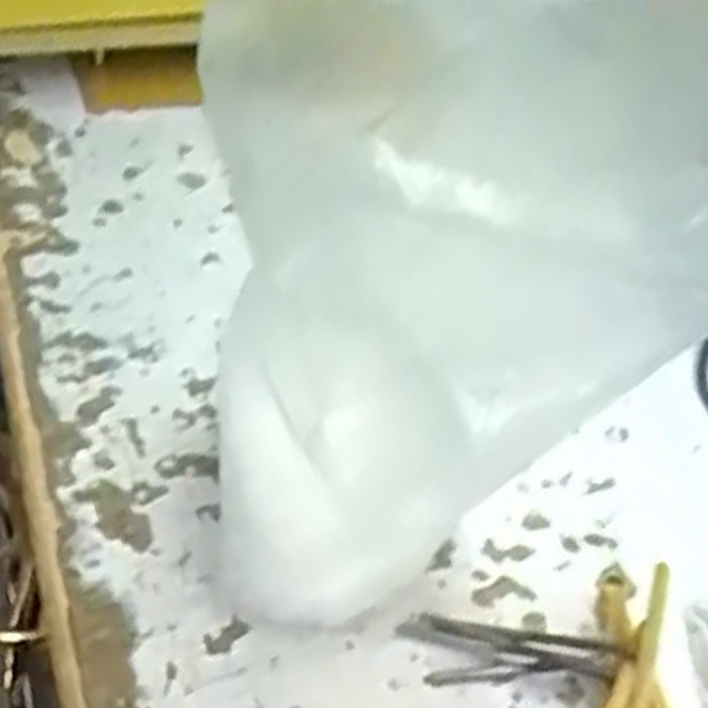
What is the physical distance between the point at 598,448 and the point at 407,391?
205 mm

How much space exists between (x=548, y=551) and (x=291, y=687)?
14.4cm

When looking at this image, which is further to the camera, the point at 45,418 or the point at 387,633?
the point at 45,418

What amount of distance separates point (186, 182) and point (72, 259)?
4.21 inches

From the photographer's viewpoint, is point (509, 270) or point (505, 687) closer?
point (509, 270)

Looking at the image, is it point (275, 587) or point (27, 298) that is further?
point (27, 298)

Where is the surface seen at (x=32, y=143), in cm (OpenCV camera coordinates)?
(-20.6, -13.5, 73.7)

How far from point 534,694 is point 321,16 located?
0.271 meters

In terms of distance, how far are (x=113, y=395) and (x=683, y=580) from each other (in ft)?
0.918

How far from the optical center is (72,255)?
25.40 inches

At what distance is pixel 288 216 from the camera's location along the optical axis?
0.424 meters

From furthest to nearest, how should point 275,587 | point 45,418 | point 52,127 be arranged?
point 52,127
point 45,418
point 275,587

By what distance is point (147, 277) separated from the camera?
639 mm

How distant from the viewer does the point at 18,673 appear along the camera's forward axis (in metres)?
1.197

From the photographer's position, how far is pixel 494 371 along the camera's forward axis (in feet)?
1.309

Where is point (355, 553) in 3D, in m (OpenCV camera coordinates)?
(0.001, 0.076, 0.435)

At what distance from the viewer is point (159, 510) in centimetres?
50.8

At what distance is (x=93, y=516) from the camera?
1.625ft

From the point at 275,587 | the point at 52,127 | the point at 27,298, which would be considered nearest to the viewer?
the point at 275,587

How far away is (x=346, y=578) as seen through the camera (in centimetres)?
44.5

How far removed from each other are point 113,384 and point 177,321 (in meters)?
0.060

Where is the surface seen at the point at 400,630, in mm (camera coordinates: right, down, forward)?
(20, 115, 474)

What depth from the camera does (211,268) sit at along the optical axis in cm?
65.3
